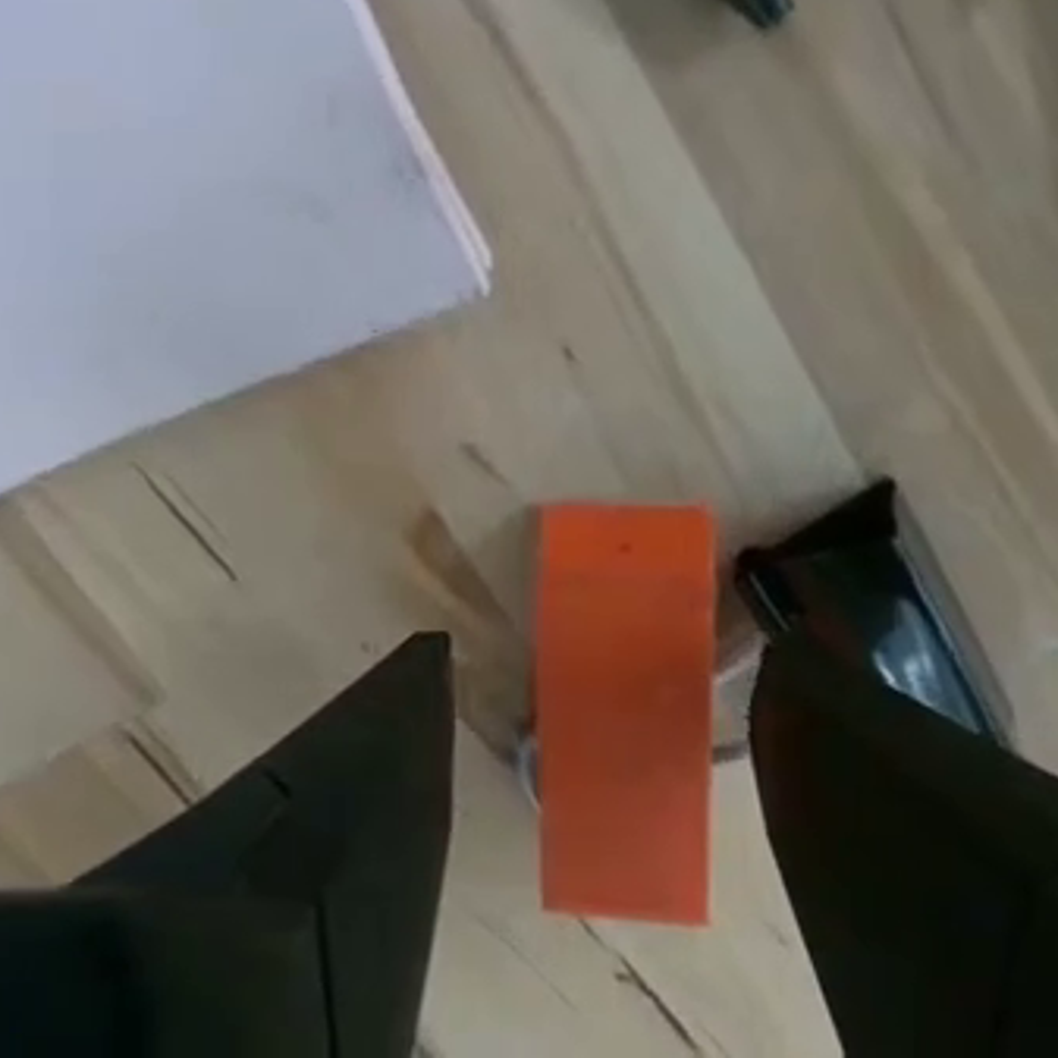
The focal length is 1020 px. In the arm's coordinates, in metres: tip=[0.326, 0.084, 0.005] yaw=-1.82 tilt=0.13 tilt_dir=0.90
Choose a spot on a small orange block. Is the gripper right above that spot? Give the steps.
Small orange block: pixel (629, 711)
Spot straight below the gripper: (620, 656)
Offset right in the picture ≈ 0.001 m
Offset up in the picture ≈ -0.006 m
Picture right, in the arm's axes = (cos(yaw), sin(yaw)) = (cos(-1.82), sin(-1.82)) = (-0.247, -0.969)
Picture up, in the arm's axes = (-sin(yaw), cos(yaw)) = (0.969, -0.247)
Move = offset right * picture right + offset up * picture up = 0.001 * (-0.247, -0.969) + (-0.006) * (0.969, -0.247) = (-0.006, 0.001) m
Goal = tip + move = (0.326, 0.084) + (-0.006, 0.001) = (0.320, 0.085) m
Distance to move = sqrt((-0.006)^2 + 0.001^2) = 0.006 m
Lined up (within 0.02 m)? 0.006 < 0.02, so yes
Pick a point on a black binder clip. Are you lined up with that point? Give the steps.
Black binder clip: pixel (858, 607)
Spot straight below the gripper: (620, 656)
Offset right in the picture ≈ 0.025 m
Offset up in the picture ≈ 0.005 m
Picture right, in the arm's axes = (cos(yaw), sin(yaw)) = (cos(-1.82), sin(-1.82)) = (-0.247, -0.969)
Picture up, in the arm's axes = (-sin(yaw), cos(yaw)) = (0.969, -0.247)
Move = offset right * picture right + offset up * picture up = 0.025 * (-0.247, -0.969) + 0.005 * (0.969, -0.247) = (-0.001, -0.025) m
Goal = tip + move = (0.326, 0.084) + (-0.001, -0.025) = (0.325, 0.059) m
Distance to move = sqrt((-0.001)^2 + (-0.025)^2) = 0.025 m
Lined up (within 0.02 m)? 0.025 >= 0.02, so no
